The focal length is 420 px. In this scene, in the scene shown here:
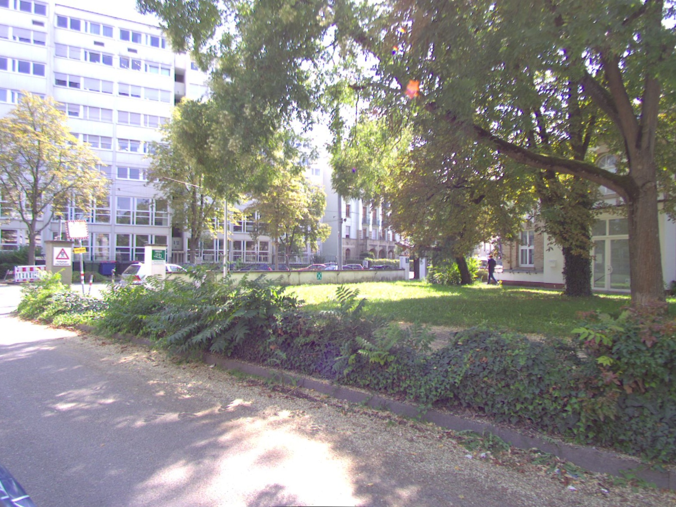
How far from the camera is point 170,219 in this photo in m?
44.1

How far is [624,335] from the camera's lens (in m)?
6.77

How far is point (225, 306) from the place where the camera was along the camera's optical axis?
17.9ft

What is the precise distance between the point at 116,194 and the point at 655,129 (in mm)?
44330

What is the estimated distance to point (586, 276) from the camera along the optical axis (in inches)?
581

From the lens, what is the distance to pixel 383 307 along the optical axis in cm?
1091

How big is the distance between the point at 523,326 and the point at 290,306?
4.90 metres

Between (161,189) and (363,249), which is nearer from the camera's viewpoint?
(161,189)

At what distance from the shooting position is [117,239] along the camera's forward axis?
137 feet

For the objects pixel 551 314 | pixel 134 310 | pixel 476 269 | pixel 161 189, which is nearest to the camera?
pixel 134 310

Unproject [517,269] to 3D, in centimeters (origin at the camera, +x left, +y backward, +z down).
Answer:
(-1102, -2638, 95)

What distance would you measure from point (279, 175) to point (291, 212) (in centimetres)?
1507

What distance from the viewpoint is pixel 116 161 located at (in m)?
41.9

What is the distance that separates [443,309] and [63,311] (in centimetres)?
851

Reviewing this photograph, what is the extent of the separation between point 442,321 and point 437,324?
1.29 feet

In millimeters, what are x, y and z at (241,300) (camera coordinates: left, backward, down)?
(1207, -5210, 566)

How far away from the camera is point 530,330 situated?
288 inches

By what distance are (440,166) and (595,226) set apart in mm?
4661

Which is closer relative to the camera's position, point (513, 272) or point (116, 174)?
point (513, 272)

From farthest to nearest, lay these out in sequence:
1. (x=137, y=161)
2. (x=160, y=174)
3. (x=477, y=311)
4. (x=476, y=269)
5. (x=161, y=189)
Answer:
(x=137, y=161) > (x=161, y=189) > (x=160, y=174) > (x=476, y=269) > (x=477, y=311)

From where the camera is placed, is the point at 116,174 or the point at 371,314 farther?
the point at 116,174

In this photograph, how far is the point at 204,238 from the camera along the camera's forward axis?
47.0 metres

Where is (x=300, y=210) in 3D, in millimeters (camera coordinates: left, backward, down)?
(2254, -24985, -2481)
